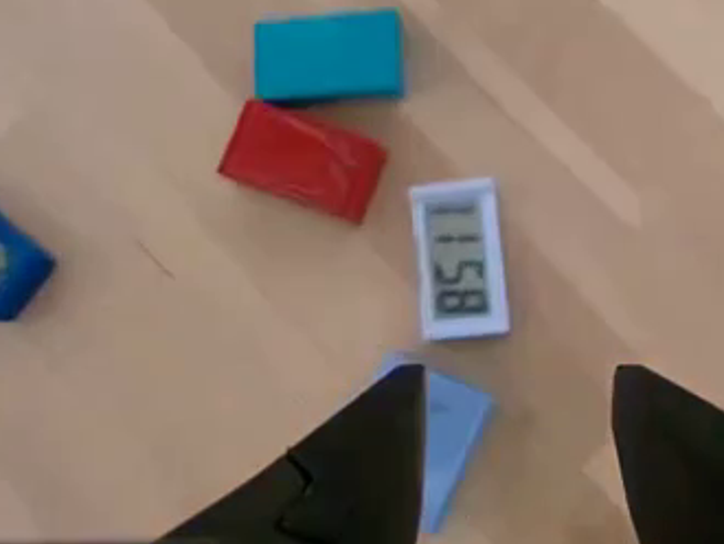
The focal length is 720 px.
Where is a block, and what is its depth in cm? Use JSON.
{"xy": [325, 55], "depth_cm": 29.7}
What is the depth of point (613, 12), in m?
0.300
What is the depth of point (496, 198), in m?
0.296
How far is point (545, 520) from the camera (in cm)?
27.9
